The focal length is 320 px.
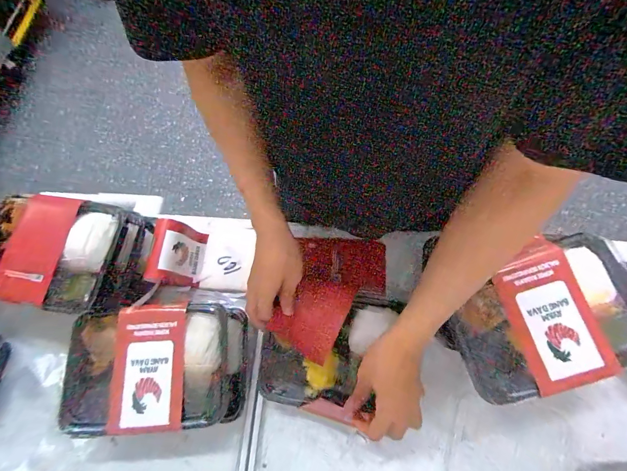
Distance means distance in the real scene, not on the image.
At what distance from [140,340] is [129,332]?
0.02 meters

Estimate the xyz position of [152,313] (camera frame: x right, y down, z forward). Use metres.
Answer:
(-0.237, 0.115, 0.475)

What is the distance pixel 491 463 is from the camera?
46.4 cm

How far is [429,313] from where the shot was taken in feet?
1.29

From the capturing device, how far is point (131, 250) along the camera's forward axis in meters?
0.53

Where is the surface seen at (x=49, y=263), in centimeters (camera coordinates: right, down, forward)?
(-49.5, 5.2, 60.6)

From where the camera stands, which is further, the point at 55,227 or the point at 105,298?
the point at 55,227

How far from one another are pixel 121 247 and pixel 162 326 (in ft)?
0.48

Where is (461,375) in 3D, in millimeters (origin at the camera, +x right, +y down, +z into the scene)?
(226, 213, 493)

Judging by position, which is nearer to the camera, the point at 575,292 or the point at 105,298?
the point at 575,292

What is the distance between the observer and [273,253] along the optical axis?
0.46 m

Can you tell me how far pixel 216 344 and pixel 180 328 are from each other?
57 mm

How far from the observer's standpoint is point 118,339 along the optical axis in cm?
46.0

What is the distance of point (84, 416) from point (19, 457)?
17.5cm

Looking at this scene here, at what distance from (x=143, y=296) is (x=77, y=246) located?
0.12m

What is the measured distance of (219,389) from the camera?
463mm

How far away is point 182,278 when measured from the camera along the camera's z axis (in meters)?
0.57

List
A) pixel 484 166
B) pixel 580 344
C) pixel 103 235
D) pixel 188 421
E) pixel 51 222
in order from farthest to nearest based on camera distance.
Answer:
pixel 51 222, pixel 103 235, pixel 188 421, pixel 580 344, pixel 484 166

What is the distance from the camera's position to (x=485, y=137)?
0.33 m

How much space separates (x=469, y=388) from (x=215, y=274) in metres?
0.45

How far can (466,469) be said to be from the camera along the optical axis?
0.47 m

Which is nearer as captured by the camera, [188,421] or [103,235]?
[188,421]

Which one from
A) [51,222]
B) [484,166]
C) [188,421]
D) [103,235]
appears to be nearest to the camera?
[484,166]
